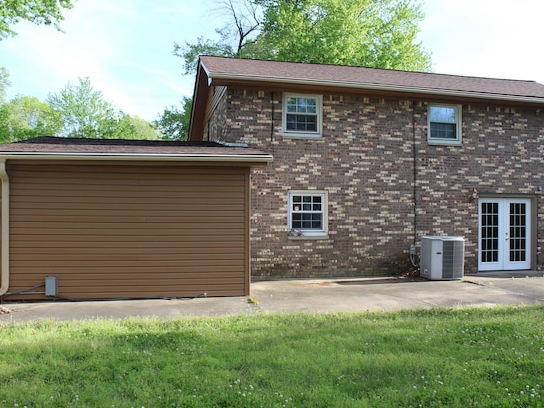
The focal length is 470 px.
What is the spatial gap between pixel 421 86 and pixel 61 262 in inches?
371

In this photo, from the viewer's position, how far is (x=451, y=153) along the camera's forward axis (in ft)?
41.9

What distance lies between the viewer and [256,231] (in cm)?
1147

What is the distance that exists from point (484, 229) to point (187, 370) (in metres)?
10.8

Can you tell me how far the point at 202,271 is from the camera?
9.28 meters

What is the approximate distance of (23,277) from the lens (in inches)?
349

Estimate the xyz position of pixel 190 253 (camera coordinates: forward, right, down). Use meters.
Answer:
(9.30, -1.59, 0.97)

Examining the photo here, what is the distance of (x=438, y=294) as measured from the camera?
9.58 m

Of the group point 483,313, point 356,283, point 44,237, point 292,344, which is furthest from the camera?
point 356,283

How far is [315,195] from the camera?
1199cm

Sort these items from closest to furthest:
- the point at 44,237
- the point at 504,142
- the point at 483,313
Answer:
the point at 483,313
the point at 44,237
the point at 504,142

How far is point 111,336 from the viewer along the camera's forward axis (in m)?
6.03

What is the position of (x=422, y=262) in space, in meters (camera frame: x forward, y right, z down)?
(11.93, 3.83, 1.49)

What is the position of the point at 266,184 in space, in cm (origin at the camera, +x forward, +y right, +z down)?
(1159, -13, -48)

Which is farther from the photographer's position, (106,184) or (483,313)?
(106,184)

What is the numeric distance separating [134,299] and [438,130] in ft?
29.4

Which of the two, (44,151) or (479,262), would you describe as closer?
(44,151)

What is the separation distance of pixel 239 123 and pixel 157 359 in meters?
7.39

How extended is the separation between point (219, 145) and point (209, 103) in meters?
4.73

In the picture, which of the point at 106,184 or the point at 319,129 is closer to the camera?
the point at 106,184

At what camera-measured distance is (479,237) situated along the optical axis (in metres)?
13.0

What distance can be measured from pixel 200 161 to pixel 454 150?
737cm

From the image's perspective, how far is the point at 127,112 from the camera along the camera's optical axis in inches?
1785
